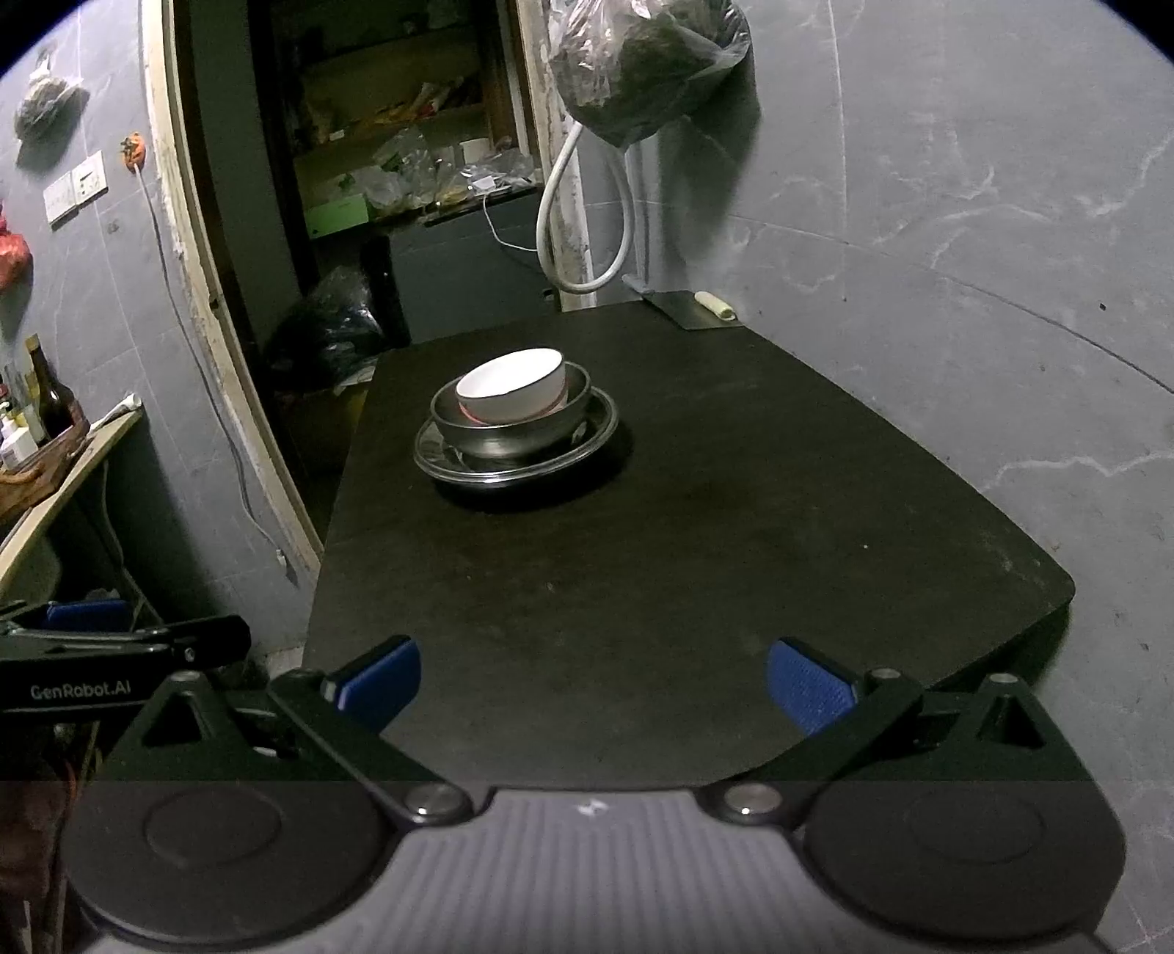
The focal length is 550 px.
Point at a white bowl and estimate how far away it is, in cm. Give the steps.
Position in the image: (519, 385)
Opposite edges: (459, 403), (565, 372)
Span in the image = √((565 − 459)² + (403 − 372)²) = 110 px
Physical span ≈ 8.2 cm
Depth = focal length × physical span / span in the image = 550 × 8.2 / 110 = 41.0 cm
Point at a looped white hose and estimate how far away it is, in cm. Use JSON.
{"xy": [564, 153], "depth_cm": 74.1}
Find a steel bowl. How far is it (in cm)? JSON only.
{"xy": [495, 442], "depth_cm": 38.8}
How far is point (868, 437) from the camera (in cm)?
42.2
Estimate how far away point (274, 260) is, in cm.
156.2
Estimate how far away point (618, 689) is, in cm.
26.3
